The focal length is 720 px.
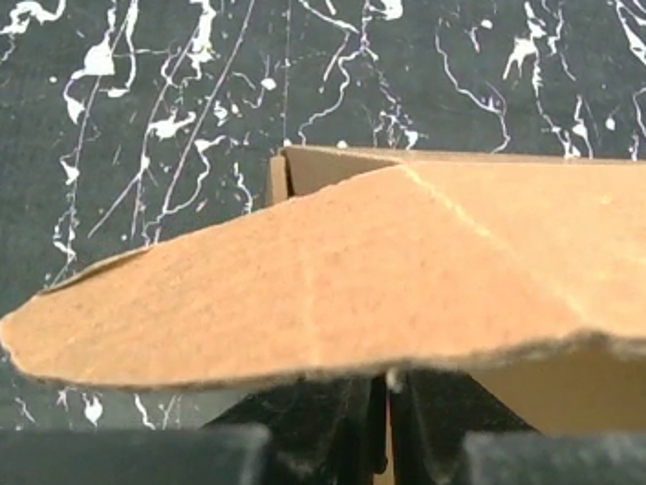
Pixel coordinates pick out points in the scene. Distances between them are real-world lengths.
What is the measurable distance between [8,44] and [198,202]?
119mm

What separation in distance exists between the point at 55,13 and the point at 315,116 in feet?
0.443

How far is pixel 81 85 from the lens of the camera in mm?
342

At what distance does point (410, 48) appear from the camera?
15.15 inches

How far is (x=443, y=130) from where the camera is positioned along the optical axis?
0.364 meters

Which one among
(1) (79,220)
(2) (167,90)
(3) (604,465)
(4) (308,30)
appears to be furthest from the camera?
(4) (308,30)

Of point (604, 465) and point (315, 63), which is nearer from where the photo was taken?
point (604, 465)

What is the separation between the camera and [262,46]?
14.51 inches

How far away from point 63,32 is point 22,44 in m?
0.019

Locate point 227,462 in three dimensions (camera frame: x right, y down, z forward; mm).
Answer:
(-4, 10, 35)

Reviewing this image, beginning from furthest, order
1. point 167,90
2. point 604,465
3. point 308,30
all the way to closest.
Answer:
1. point 308,30
2. point 167,90
3. point 604,465

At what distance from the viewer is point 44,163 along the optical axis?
322mm

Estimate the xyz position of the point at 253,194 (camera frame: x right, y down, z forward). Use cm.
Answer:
(-3.1, -2.2, 33.1)

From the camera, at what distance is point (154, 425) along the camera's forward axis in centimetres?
28.3

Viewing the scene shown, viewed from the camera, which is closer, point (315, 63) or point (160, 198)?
point (160, 198)

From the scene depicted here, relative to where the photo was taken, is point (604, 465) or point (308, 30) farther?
point (308, 30)

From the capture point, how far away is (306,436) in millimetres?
78

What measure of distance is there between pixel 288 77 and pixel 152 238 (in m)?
0.109

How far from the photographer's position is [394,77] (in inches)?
14.71

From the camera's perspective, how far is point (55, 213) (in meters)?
0.313

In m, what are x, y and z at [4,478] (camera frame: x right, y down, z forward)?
(-0.014, 0.011, 0.034)

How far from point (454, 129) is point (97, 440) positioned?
347mm

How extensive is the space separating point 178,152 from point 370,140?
0.092 metres
